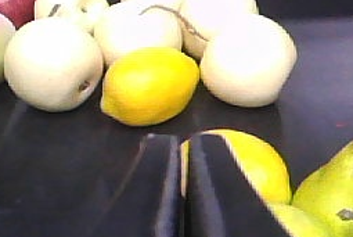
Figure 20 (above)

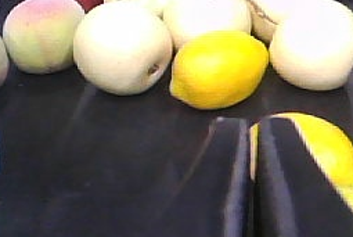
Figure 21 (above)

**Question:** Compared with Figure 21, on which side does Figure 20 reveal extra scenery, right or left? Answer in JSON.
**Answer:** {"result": "right"}

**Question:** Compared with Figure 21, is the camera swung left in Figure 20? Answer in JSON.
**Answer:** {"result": "no"}

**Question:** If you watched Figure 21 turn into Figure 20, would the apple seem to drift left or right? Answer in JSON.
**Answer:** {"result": "left"}

